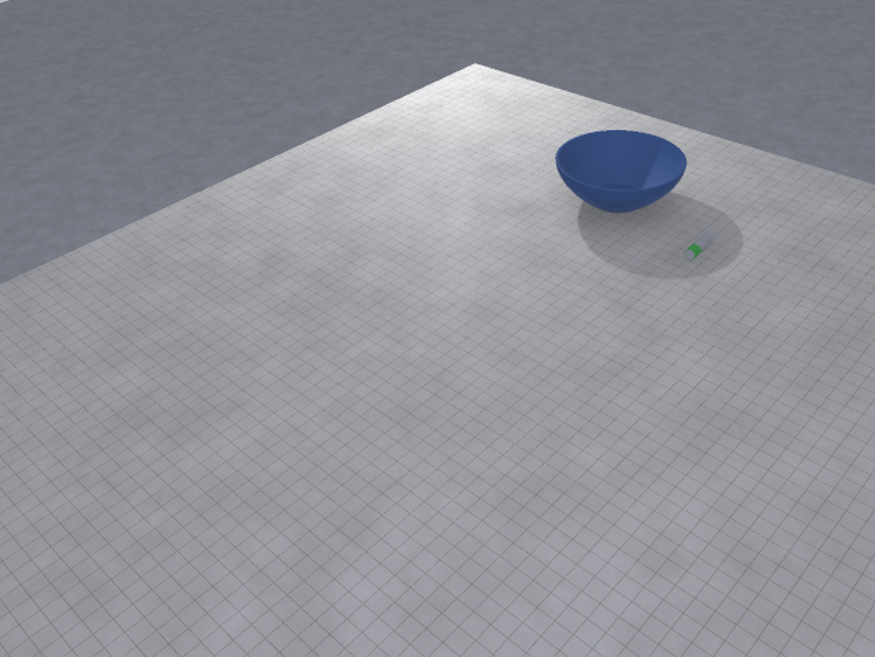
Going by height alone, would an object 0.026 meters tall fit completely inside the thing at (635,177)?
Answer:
yes
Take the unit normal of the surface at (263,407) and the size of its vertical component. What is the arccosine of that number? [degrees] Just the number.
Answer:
0
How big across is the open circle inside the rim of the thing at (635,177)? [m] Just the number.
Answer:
0.151
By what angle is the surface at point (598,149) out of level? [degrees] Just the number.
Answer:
57
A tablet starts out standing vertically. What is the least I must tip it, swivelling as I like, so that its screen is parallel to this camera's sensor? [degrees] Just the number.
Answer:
39
